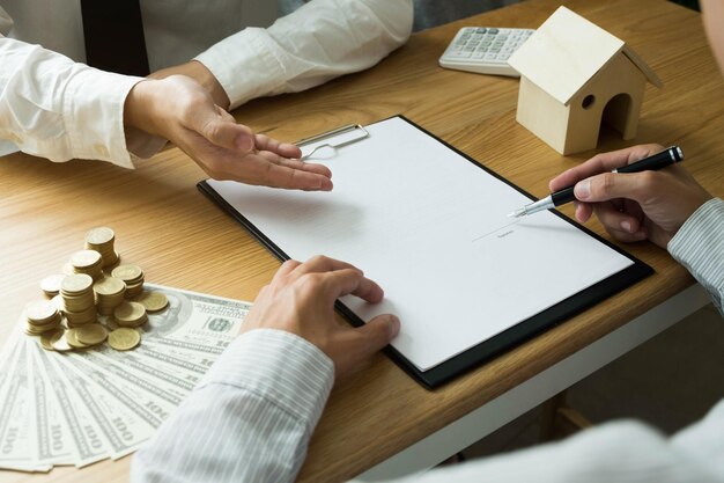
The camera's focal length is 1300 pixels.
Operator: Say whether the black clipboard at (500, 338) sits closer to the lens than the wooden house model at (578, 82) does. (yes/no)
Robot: yes
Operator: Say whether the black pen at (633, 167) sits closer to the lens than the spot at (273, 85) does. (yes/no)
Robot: yes
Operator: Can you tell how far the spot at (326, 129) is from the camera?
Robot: 118.7 centimetres
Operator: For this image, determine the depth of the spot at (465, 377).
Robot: 90.6 centimetres
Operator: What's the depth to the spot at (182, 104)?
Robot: 108.0 centimetres
